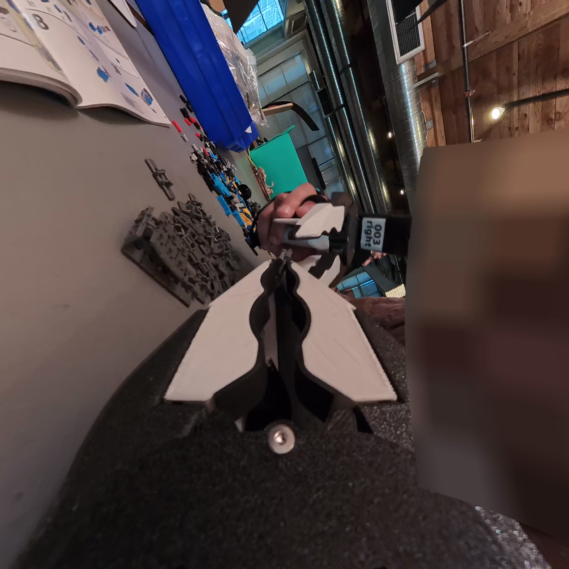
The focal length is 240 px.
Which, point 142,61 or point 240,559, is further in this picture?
point 142,61

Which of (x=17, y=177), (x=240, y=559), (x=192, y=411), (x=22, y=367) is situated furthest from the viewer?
(x=17, y=177)

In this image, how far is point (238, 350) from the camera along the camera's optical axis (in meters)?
0.08

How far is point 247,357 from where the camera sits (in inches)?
2.94

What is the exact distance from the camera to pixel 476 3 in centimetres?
252.2

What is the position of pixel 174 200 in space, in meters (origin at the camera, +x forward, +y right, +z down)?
(0.240, -0.111, -0.084)

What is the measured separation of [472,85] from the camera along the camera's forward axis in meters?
2.95

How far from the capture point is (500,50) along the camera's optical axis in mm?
2498

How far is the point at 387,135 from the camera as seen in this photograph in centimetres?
497.7

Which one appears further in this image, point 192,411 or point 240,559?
point 192,411

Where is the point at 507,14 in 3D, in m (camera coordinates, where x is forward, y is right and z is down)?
(2.316, 2.167, -2.621)

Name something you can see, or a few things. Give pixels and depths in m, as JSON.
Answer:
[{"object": "blue bin", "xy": [197, 70], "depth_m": 0.458}]

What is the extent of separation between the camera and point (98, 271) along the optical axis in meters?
0.12

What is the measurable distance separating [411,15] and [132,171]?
400.4 cm

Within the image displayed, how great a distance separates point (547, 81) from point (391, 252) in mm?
3621

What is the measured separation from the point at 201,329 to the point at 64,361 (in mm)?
59

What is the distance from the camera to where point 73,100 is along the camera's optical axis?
0.488ft

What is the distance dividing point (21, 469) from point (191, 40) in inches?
24.72
